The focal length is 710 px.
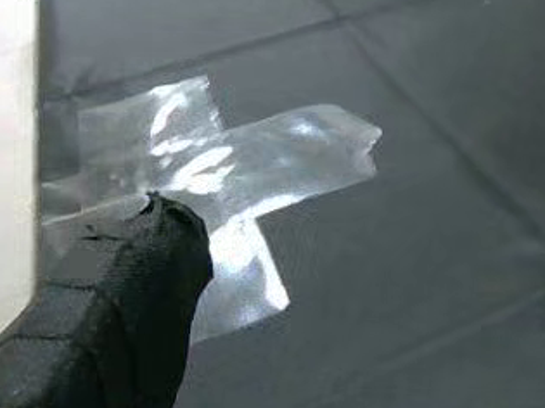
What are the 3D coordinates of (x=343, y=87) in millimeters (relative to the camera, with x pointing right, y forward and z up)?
(30, 295, 49)

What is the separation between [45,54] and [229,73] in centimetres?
11.6

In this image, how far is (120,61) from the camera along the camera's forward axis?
0.354m

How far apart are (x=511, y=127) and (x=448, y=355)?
10.6 centimetres

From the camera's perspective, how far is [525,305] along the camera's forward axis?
0.189m

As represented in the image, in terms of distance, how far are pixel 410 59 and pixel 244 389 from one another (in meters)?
0.173

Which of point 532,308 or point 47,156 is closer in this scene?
point 532,308

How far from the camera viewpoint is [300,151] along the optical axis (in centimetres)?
26.6

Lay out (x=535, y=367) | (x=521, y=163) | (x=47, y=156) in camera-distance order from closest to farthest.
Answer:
(x=535, y=367) < (x=521, y=163) < (x=47, y=156)

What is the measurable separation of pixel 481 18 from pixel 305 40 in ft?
0.280

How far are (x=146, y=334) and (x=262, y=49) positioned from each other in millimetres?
267

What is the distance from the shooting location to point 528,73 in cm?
27.6

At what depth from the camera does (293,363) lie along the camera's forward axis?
0.192m

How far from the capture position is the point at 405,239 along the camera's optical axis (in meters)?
0.219

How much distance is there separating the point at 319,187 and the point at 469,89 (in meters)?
0.080

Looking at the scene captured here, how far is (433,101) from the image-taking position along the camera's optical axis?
10.79 inches

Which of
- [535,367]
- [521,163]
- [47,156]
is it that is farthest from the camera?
[47,156]

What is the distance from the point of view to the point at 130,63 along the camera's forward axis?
1.149ft

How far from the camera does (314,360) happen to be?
0.626 ft

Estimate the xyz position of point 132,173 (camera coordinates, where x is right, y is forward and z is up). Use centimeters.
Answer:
(-5.2, 27.6, 1.2)

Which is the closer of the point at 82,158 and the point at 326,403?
the point at 326,403

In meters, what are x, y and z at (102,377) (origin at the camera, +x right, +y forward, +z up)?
(-0.016, 0.075, -0.017)
